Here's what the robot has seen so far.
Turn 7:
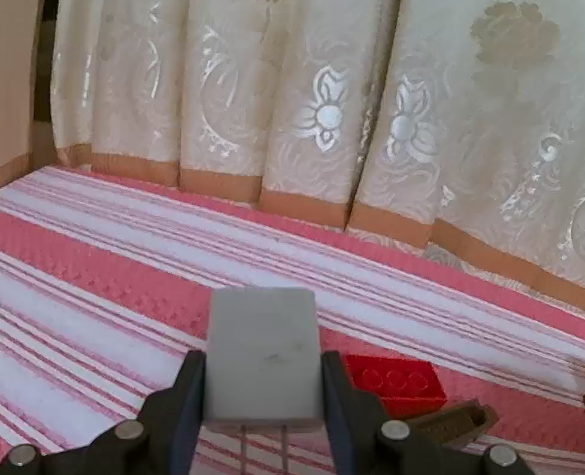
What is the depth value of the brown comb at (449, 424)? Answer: 17.6 cm
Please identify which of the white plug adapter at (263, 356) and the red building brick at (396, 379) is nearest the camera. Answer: the white plug adapter
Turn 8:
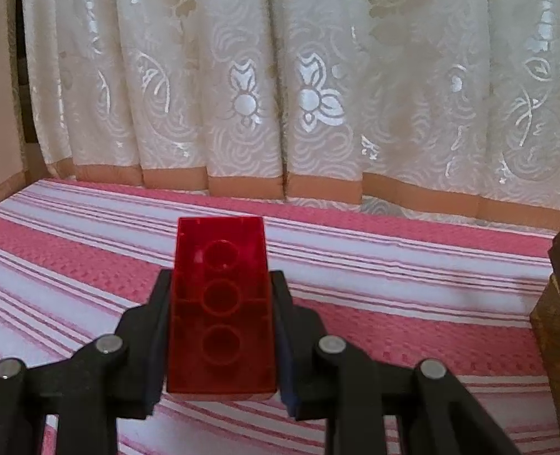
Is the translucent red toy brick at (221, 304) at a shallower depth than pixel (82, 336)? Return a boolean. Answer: true
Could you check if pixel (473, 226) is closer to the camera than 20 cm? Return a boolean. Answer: false
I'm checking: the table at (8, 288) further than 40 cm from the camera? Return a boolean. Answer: false
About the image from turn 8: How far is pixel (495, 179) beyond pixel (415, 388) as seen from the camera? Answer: 28.6 cm
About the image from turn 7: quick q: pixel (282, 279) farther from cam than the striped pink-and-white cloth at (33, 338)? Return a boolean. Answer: true
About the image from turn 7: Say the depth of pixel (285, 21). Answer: 30.8 cm
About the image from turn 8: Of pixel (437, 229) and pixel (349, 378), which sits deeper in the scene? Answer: pixel (437, 229)
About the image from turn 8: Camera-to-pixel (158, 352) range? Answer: 8.1 cm
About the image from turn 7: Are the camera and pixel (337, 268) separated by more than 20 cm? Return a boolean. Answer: true
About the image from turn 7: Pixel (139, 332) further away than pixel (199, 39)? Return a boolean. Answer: false
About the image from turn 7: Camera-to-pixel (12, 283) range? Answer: 20.9 cm
